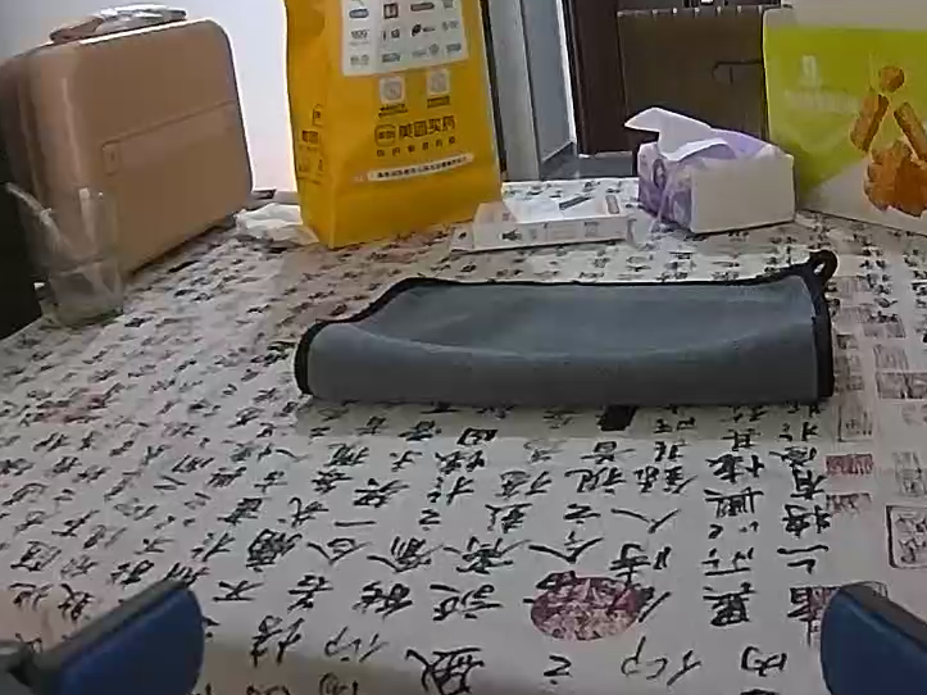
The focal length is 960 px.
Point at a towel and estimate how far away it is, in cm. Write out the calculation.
Pixel: (571, 357)
Endpoints: (294, 358), (830, 327)
Size in the image = √((830 − 294)² + (358 − 327)²) = 537 px
Real size ≈ 29.2 cm
Distance = focal length × real size ÷ size in the image = 960 × 29.2 ÷ 537 = 52.2 cm
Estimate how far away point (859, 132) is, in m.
0.751
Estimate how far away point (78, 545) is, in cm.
41.3
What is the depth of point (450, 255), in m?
0.806
